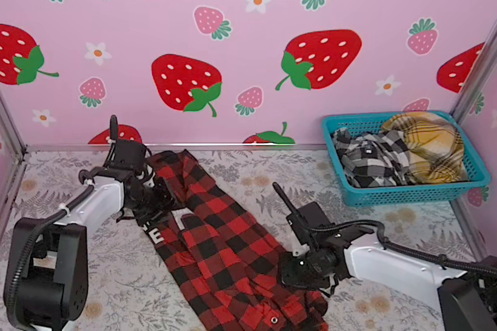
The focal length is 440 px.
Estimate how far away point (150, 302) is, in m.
0.948
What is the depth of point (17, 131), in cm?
122.2
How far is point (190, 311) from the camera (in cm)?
93.1
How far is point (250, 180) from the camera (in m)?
1.160
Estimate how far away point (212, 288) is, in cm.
95.3
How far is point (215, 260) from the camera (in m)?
0.967
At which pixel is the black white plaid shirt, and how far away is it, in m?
(369, 159), 1.071 m
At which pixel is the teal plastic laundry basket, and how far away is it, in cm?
(381, 157), 108.6 cm
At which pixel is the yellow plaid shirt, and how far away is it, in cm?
(435, 148), 108.8 cm
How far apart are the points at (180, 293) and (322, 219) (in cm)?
36.2
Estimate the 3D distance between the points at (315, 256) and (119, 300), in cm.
45.3
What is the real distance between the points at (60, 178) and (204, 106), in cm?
42.6
